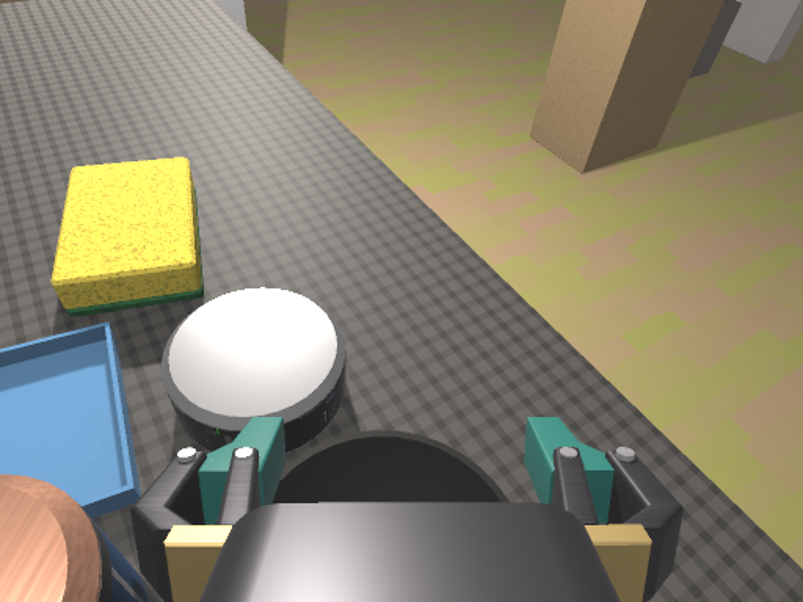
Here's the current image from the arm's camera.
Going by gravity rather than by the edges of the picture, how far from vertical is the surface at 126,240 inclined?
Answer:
90 deg
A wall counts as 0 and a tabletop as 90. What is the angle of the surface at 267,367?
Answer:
90 deg
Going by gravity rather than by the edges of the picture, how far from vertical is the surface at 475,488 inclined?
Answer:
20 deg
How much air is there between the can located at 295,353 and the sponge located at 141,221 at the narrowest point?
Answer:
3 cm
